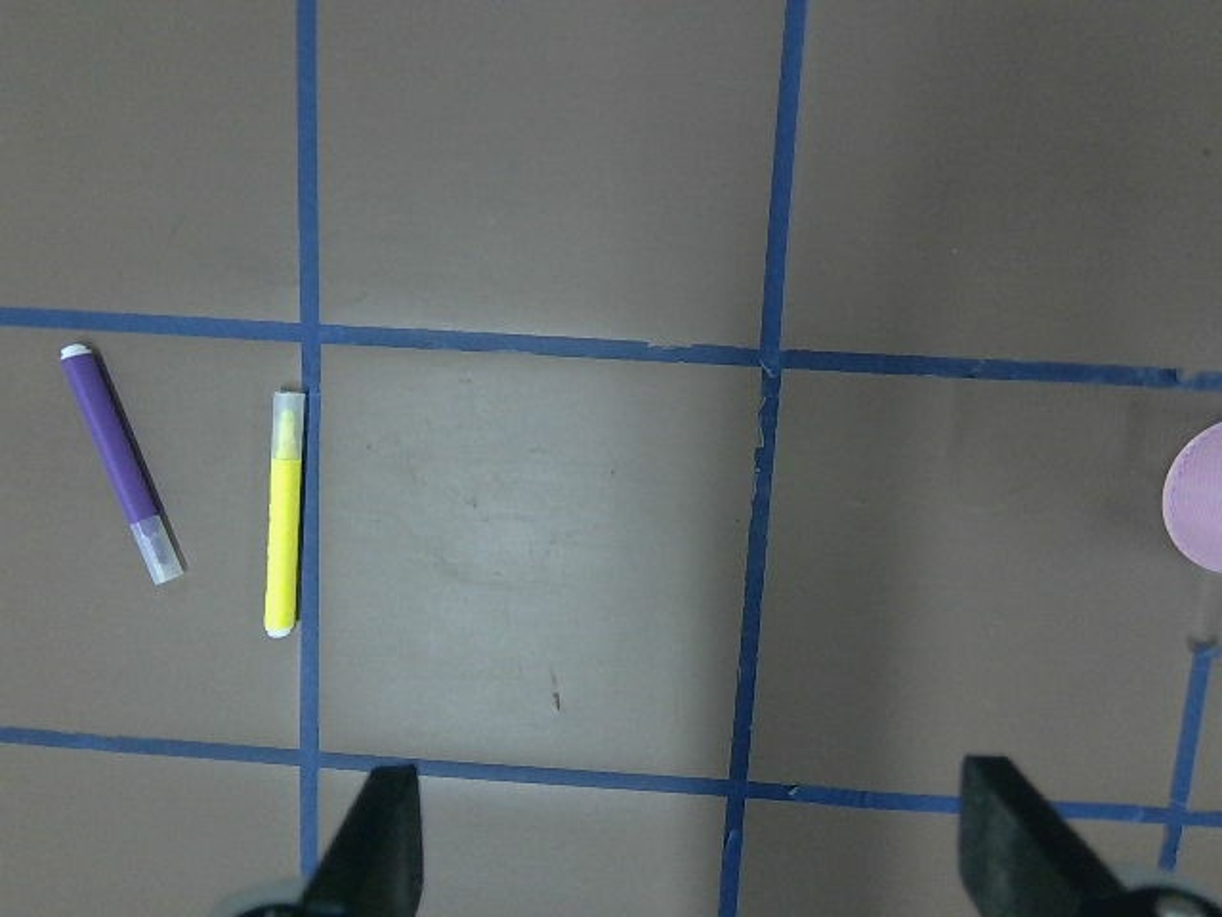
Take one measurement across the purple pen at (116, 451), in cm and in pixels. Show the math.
Actual size ≈ 13.3 cm
Opposite edges: (71, 344), (169, 577)
Apparent size = sqrt((169 - 71)^2 + (577 - 344)^2) = 253 px
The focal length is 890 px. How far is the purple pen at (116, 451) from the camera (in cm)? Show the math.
Depth = focal length * actual size / apparent size = 890 * 13.3 / 253 = 46.8 cm
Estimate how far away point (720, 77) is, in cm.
43.6
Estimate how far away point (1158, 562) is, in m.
0.464
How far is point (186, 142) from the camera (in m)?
0.452
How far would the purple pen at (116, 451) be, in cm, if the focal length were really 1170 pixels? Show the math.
Depth = focal length * actual size / apparent size = 1170 * 13.3 / 253 = 61.5 cm
